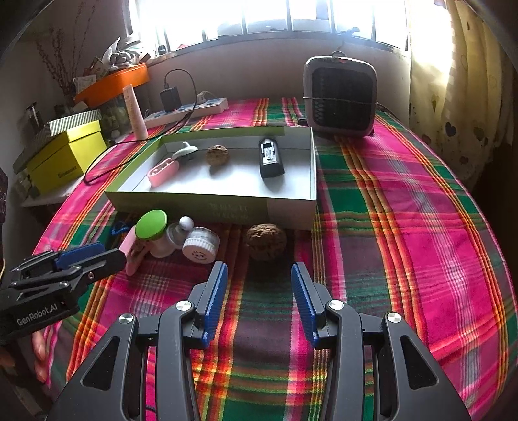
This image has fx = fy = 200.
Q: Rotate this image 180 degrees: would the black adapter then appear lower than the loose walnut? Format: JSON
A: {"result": "yes"}
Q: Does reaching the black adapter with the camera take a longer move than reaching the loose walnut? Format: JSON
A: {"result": "yes"}
